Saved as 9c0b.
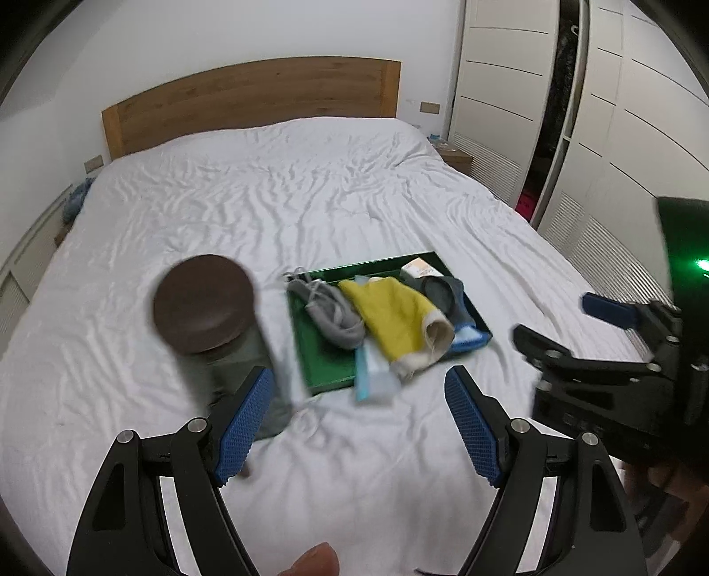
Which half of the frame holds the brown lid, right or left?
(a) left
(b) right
(a) left
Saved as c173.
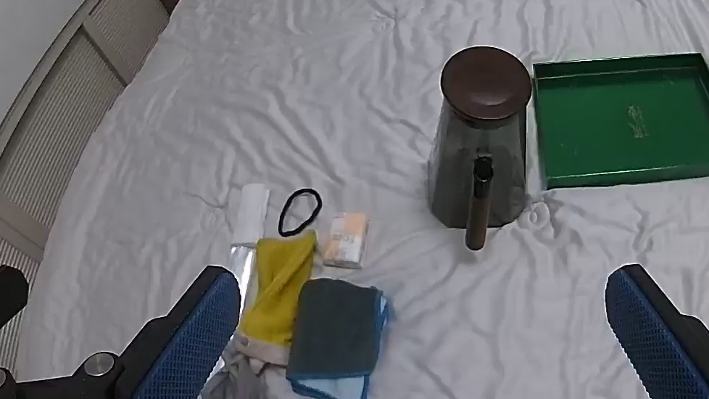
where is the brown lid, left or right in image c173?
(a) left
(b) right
(b) right
